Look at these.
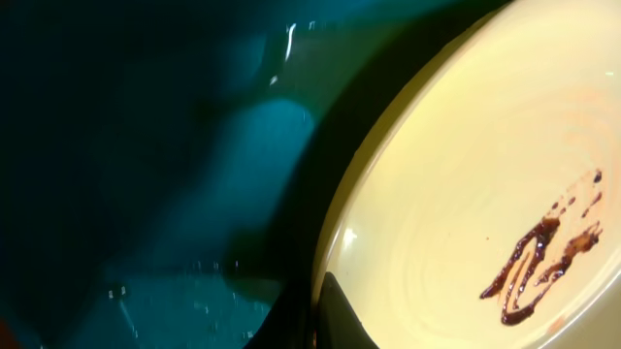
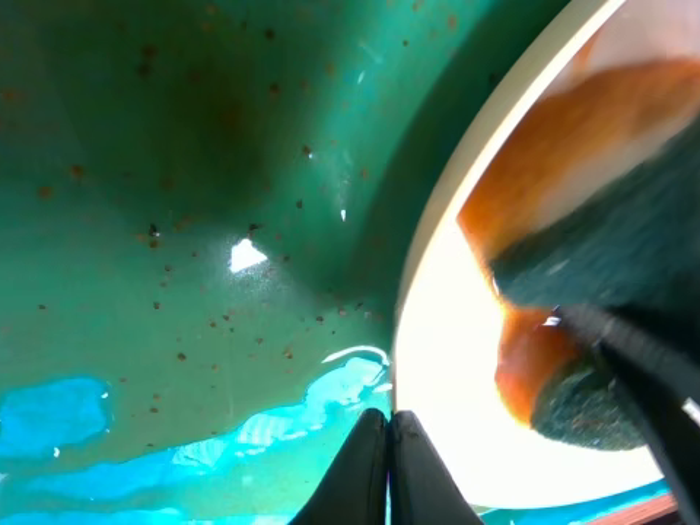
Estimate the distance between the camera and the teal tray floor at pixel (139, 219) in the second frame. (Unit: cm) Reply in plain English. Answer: The camera is 8.5 centimetres from the teal tray floor at pixel (139, 219) in the second frame.
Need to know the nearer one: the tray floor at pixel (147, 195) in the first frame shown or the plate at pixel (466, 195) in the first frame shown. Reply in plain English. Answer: Looks like the tray floor.
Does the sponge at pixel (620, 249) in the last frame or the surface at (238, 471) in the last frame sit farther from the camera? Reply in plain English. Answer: The surface at (238, 471) in the last frame lies farther out.
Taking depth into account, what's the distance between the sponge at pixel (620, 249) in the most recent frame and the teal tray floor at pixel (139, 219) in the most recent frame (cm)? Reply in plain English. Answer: I get 8.5 centimetres.
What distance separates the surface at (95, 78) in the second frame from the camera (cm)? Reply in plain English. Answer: The depth is 7.1 centimetres.
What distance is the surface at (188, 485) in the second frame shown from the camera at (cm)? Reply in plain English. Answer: 13.6 centimetres, roughly.
